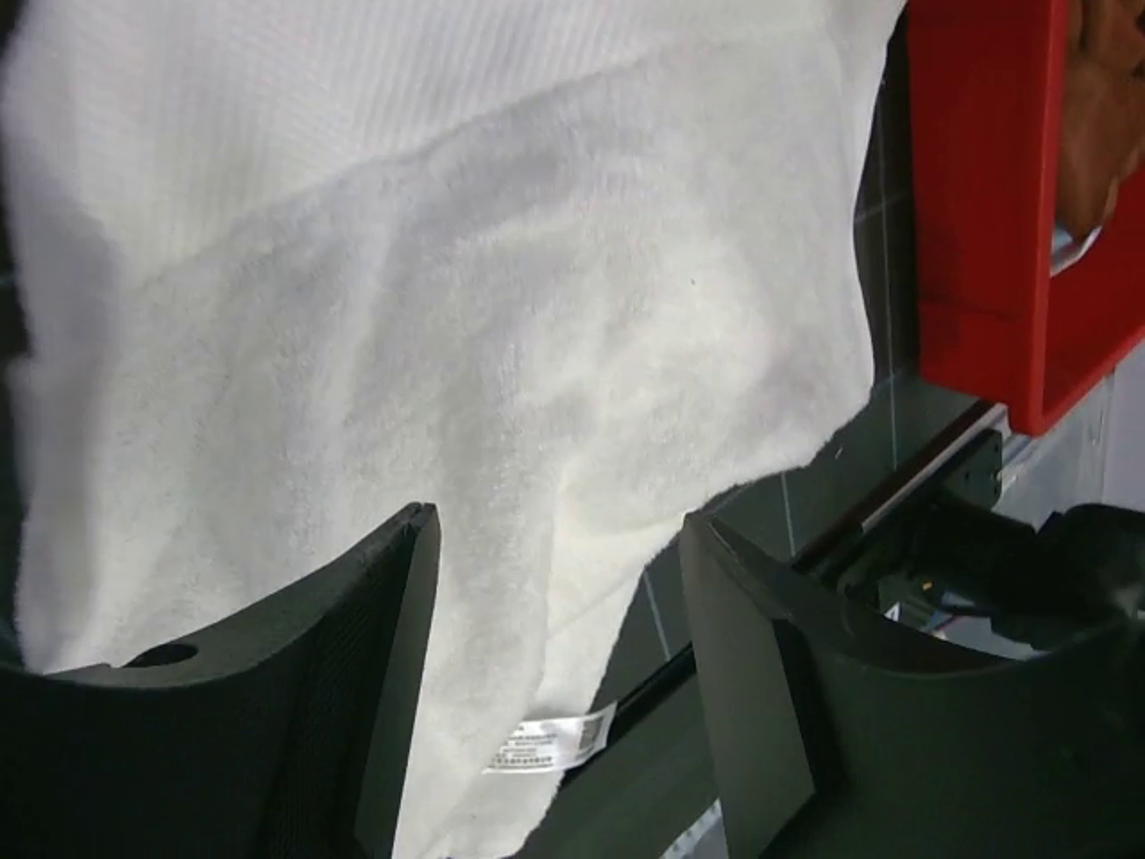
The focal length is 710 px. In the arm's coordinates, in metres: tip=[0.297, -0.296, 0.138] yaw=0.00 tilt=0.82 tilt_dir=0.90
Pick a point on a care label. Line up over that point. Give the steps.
Care label: at (542, 743)
Where the gripper would land: (403, 430)
Gap right in the image ≈ 0.064 m
Gap up in the image ≈ -0.161 m
Image right, in the arm's axes = (cos(yaw), sin(yaw)) = (cos(0.00), sin(0.00)) = (1.000, 0.000)
Image up, in the arm's axes = (-sin(yaw), cos(yaw)) = (0.000, 1.000)
Move = gap right × image right + gap up × image up = 0.064 × (1.000, 0.000) + (-0.161) × (0.000, 1.000) = (0.064, -0.161) m
New position = tip + move = (0.297, -0.296) + (0.064, -0.161) = (0.361, -0.457) m
Distance to move = √(0.064² + (-0.161)²) = 0.173 m
Lined up to begin with (within 0.02 m)? 0.173 ≥ 0.02, so no
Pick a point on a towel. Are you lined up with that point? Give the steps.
Towel: at (498, 260)
Where the gripper would land: (403, 430)
Gap right in the image ≈ 0.033 m
Gap up in the image ≈ 0.051 m
Image right, in the arm's axes = (cos(yaw), sin(yaw)) = (cos(0.00), sin(0.00)) = (1.000, 0.000)
Image up, in the arm's axes = (-sin(yaw), cos(yaw)) = (0.000, 1.000)
Move = gap right × image right + gap up × image up = 0.033 × (1.000, 0.000) + 0.051 × (0.000, 1.000) = (0.033, 0.051) m
New position = tip + move = (0.297, -0.296) + (0.033, 0.051) = (0.330, -0.245) m
Distance to move = √(0.033² + 0.051²) = 0.061 m
Lined up (within 0.02 m)? 0.061 ≥ 0.02, so no
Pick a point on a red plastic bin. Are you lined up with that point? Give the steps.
Red plastic bin: at (1020, 339)
Where the gripper would land: (403, 430)
Gap right in the image ≈ 0.329 m
Gap up in the image ≈ 0.008 m
Image right, in the arm's axes = (cos(yaw), sin(yaw)) = (cos(0.00), sin(0.00)) = (1.000, 0.000)
Image up, in the arm's axes = (-sin(yaw), cos(yaw)) = (0.000, 1.000)
Move = gap right × image right + gap up × image up = 0.329 × (1.000, 0.000) + 0.008 × (0.000, 1.000) = (0.329, 0.008) m
New position = tip + move = (0.297, -0.296) + (0.329, 0.008) = (0.626, -0.288) m
Distance to move = √(0.329² + 0.008²) = 0.329 m
Lined up (within 0.02 m)? 0.329 ≥ 0.02, so no
